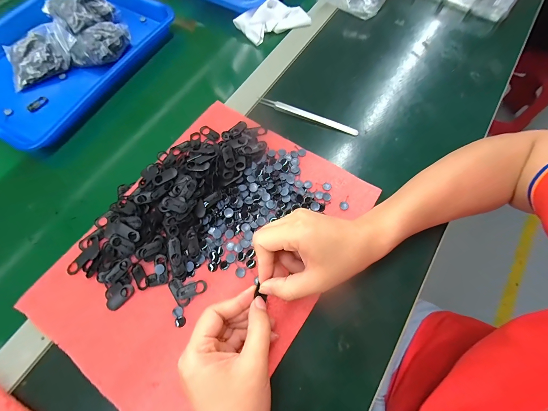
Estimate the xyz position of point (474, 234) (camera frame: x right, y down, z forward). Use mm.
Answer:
(645, 95, 796)

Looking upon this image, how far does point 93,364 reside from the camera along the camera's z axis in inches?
9.68

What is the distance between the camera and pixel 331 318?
0.260 m

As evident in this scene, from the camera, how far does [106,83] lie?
0.419 m

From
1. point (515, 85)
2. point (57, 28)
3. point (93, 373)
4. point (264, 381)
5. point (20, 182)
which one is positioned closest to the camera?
point (264, 381)

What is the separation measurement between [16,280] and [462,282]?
4.192 feet

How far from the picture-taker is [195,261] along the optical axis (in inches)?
10.82

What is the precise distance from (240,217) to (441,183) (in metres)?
0.217

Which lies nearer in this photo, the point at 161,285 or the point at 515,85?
the point at 161,285

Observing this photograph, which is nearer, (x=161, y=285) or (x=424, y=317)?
(x=161, y=285)

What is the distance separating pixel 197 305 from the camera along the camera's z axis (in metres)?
0.263

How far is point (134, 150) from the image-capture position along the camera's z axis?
2.439ft

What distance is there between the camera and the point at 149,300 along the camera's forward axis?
0.872 ft

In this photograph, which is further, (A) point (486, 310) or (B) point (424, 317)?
(A) point (486, 310)

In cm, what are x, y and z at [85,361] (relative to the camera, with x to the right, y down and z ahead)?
(-18.9, 15.6, 24.8)

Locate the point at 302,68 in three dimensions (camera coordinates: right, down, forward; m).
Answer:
(0.053, -0.254, 0.457)

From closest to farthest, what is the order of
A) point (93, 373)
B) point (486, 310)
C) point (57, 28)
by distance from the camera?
point (93, 373) < point (57, 28) < point (486, 310)

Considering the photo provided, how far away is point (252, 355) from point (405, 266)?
19.3 centimetres

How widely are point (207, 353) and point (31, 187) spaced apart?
0.611 metres

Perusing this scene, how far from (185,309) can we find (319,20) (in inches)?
19.88

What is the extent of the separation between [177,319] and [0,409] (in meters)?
0.173

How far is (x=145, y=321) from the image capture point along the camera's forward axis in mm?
259

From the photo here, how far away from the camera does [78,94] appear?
0.406m
